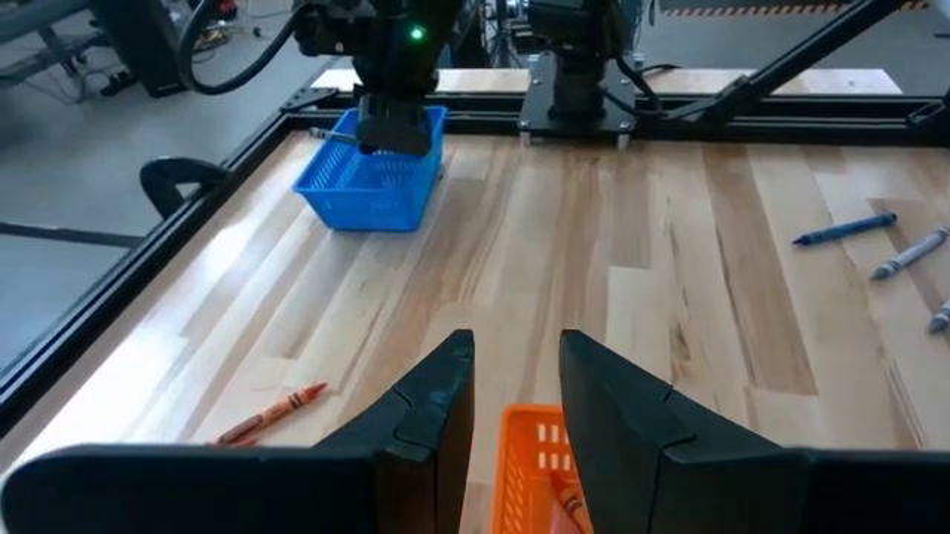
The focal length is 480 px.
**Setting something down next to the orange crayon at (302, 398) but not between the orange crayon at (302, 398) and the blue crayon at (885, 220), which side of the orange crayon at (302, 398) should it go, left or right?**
Left

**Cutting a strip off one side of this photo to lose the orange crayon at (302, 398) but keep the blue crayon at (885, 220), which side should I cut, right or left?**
Left

